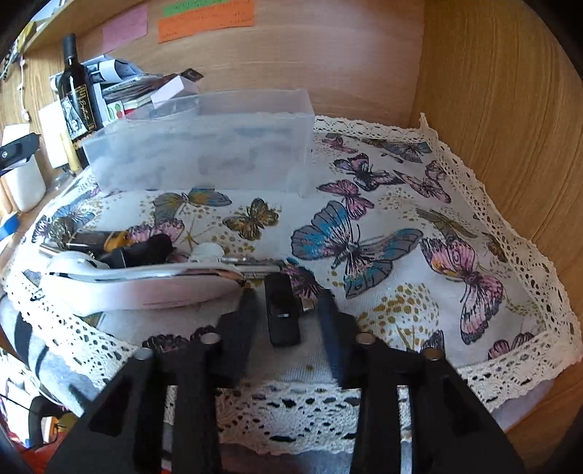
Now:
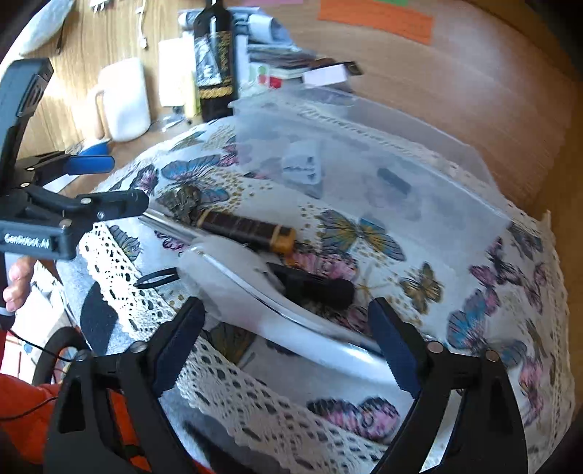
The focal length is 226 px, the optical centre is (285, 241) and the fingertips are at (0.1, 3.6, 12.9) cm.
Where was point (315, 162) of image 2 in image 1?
[155, 162]
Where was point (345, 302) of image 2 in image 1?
[164, 253]
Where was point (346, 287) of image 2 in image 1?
[160, 240]
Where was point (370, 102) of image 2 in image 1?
[205, 94]
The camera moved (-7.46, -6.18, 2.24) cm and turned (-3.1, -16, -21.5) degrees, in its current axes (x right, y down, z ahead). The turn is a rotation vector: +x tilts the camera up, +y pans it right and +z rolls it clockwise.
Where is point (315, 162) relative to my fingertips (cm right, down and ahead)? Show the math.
Same point in image 1: (155, 162)
Lens distortion: too large to triangulate
Depth ≈ 17.7 cm
Right of the camera ≈ 2.4 cm
Down from the camera ≈ -6.5 cm
Offset = (right, down, depth) - fingertips = (2.4, -6.5, 17.7) - (0.1, 3.6, 12.9) = (2.3, -10.1, 4.8) cm
Between the fingers? no
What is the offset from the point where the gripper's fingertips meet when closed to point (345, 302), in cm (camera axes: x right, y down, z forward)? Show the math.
Same point in image 1: (164, 253)
Lens distortion: too large to triangulate
Depth ≈ 12.8 cm
Right of the camera ≈ 3.6 cm
Down from the camera ≈ 3.6 cm
Offset = (right, down, depth) - fingertips = (3.6, 3.6, 12.8) - (0.1, 3.6, 12.9) = (3.5, 0.0, -0.1) cm
Between the fingers? maybe
